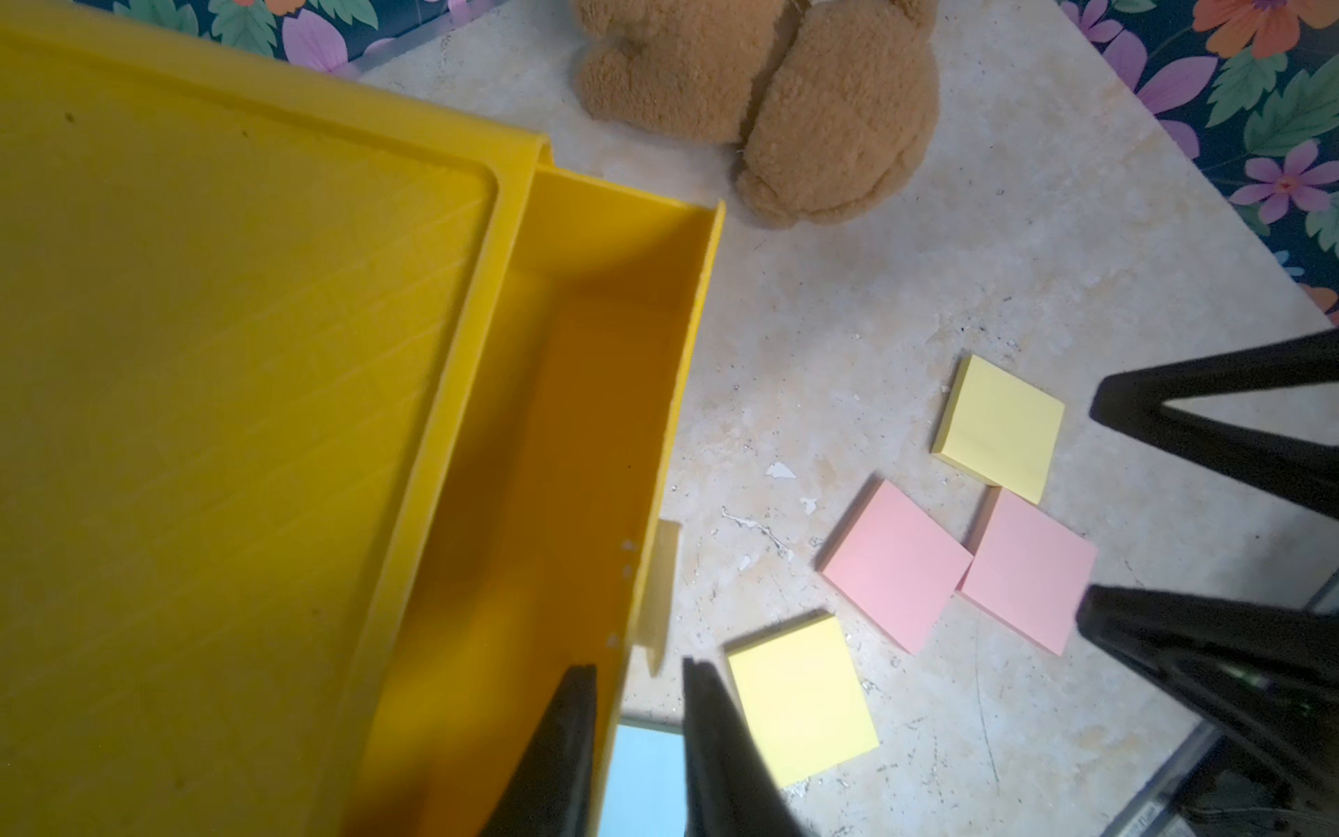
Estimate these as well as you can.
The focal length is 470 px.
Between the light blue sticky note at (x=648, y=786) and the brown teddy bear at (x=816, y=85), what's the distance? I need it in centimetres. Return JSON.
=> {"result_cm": 39.5}
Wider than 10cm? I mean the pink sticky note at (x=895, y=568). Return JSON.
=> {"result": false}
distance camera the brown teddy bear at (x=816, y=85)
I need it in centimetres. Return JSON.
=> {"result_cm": 26.5}
